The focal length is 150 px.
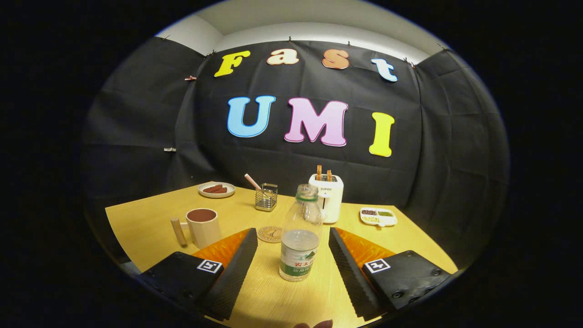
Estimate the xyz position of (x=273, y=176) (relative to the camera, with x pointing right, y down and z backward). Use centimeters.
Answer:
(-12.2, 4.4, -84.3)

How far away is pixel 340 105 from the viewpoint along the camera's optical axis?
29.55 inches

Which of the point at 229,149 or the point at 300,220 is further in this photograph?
the point at 229,149

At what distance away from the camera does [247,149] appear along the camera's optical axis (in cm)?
85.1

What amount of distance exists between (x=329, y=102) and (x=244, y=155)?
61.9 cm

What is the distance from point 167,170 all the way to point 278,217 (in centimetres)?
100.5

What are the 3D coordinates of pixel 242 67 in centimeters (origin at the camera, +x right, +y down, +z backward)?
(-40.2, -88.6, -80.9)

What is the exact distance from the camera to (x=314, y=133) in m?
0.783

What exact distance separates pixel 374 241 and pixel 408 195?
647 mm

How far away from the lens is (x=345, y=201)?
2.641 feet

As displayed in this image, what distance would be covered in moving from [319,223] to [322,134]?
26.17 inches

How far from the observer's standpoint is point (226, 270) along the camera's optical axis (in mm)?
63

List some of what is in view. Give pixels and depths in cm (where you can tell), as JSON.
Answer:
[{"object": "bottle", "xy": [300, 232], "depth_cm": 19.2}, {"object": "table", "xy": [146, 222]}, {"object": "cup", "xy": [204, 226], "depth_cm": 23.7}, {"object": "coaster", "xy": [270, 233], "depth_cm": 38.4}, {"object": "toaster", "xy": [330, 200], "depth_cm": 44.9}]

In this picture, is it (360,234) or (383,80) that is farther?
(383,80)

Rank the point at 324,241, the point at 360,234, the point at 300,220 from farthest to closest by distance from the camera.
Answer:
the point at 360,234 → the point at 324,241 → the point at 300,220

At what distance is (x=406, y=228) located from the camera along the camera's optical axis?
0.401m

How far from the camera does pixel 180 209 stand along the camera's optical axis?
427mm

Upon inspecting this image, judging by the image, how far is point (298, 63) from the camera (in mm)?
763
